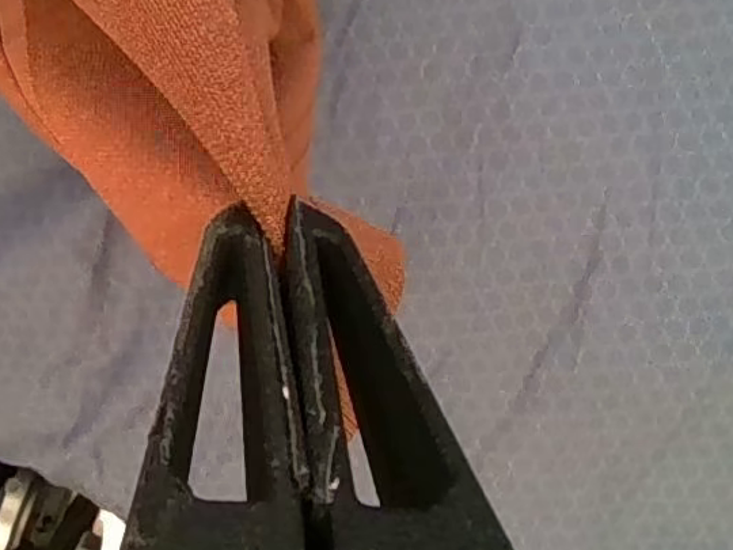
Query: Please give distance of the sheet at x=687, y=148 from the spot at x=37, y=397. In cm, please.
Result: approx 21.8 cm
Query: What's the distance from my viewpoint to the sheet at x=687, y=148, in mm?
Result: Looks like 276 mm.
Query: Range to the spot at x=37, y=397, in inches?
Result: Around 11.0 in.
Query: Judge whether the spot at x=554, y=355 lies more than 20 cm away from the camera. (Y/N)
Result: Y
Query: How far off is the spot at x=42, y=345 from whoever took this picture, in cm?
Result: Roughly 27.5 cm.
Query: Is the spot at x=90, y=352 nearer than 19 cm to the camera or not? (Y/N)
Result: N
